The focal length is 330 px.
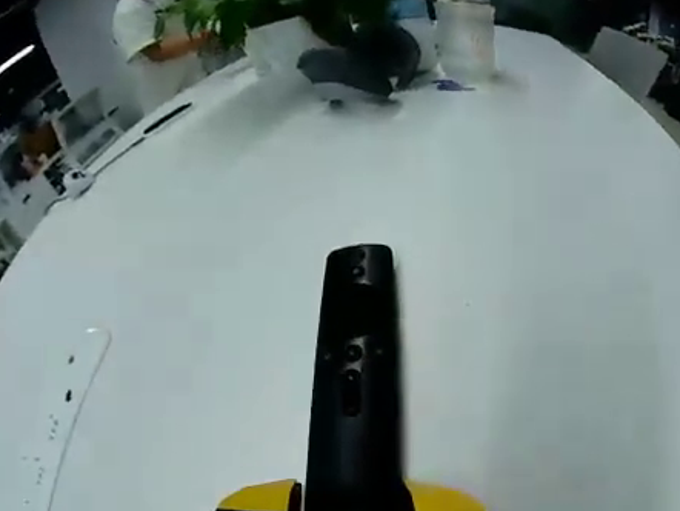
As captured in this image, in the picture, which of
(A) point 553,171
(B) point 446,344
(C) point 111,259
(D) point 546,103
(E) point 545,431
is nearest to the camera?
(E) point 545,431

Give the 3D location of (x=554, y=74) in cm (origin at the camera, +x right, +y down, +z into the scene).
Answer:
(37.4, -35.8, 43.4)

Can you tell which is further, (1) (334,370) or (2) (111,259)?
(2) (111,259)

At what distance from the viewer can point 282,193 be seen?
263 millimetres

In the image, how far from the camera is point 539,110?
1.040ft

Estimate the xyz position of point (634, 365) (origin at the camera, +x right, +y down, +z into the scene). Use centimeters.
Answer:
(15.7, 4.8, 11.2)

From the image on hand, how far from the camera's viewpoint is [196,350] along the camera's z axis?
0.17 metres

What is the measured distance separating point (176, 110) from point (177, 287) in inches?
22.60

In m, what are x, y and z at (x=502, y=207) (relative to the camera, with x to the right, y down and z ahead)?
(0.111, -0.038, 0.206)

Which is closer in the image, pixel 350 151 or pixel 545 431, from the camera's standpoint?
pixel 545 431

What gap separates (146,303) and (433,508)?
228mm

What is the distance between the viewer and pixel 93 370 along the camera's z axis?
183 mm

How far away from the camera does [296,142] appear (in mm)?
325

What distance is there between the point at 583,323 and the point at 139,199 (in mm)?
443

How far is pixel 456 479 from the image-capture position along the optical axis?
4.08 inches

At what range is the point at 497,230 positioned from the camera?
0.19 metres

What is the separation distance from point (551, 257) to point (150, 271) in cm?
29.4

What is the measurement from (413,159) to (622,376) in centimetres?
22.0

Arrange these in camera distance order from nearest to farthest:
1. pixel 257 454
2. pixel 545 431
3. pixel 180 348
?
pixel 545 431, pixel 257 454, pixel 180 348

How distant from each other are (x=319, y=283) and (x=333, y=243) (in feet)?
0.11

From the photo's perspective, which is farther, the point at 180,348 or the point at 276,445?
the point at 180,348

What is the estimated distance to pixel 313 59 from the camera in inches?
12.20

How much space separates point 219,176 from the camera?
315mm
